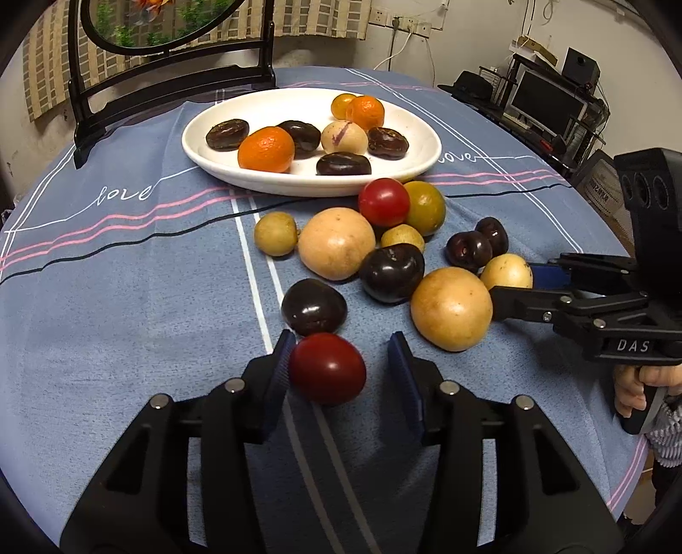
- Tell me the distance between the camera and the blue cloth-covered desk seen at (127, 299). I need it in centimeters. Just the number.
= 11.8
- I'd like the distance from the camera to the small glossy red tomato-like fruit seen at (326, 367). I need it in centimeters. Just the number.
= 9.3
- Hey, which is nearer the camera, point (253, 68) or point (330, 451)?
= point (330, 451)
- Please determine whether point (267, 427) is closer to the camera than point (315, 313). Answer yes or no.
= Yes.
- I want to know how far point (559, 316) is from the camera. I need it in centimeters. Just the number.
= 9.8
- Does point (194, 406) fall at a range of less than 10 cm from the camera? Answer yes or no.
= Yes.
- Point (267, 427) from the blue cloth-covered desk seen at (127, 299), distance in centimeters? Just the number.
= 12.1
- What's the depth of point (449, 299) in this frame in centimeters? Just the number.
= 11.7
